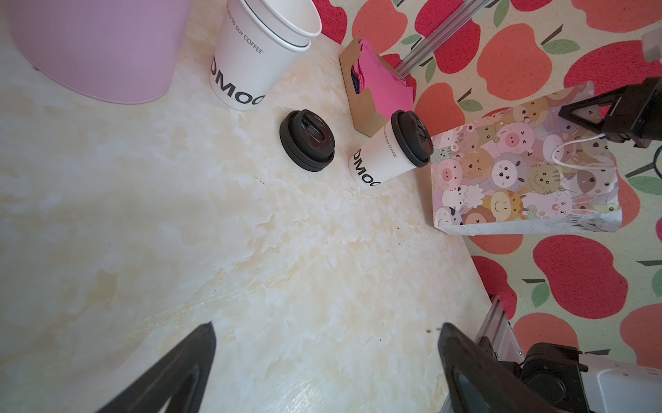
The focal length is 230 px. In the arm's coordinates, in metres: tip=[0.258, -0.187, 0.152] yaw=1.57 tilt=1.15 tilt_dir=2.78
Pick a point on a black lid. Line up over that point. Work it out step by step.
Black lid: pixel (307, 135)
Spot straight below the gripper: (214, 346)
Offset right in the image ≈ 0.057 m
Offset up in the image ≈ 0.235 m
Image right, in the arm's axes = (cos(yaw), sin(yaw)) = (cos(1.57), sin(1.57)) = (0.001, 1.000)
Image up, in the arm's axes = (-sin(yaw), cos(yaw)) = (-1.000, 0.001)
Move = offset right × image right + offset up × image up = 0.057 × (0.001, 1.000) + 0.235 × (-1.000, 0.001) = (-0.235, 0.057) m
Target = tip + move = (0.258, -0.187) + (-0.235, 0.057) = (0.023, -0.130) m
Distance to move = √((-0.235)² + 0.057²) = 0.242 m
Lined up before the move (within 0.02 m)? 0.242 ≥ 0.02, so no
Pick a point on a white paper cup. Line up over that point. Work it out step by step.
White paper cup: pixel (253, 56)
Spot straight below the gripper: (214, 346)
Offset right in the image ≈ -0.042 m, ignoring height (the point only appears right of the landing spot because of the viewpoint)
Offset up in the image ≈ 0.230 m
Image right, in the arm's axes = (cos(yaw), sin(yaw)) = (cos(1.57), sin(1.57)) = (0.001, 1.000)
Image up, in the arm's axes = (-sin(yaw), cos(yaw)) = (-1.000, 0.001)
Move = offset right × image right + offset up × image up = -0.042 × (0.001, 1.000) + 0.230 × (-1.000, 0.001) = (-0.230, -0.042) m
Target = tip + move = (0.258, -0.187) + (-0.230, -0.042) = (0.028, -0.229) m
Distance to move = √((-0.230)² + (-0.042)²) = 0.234 m
Lined up before the move (within 0.02 m)? 0.234 ≥ 0.02, so no
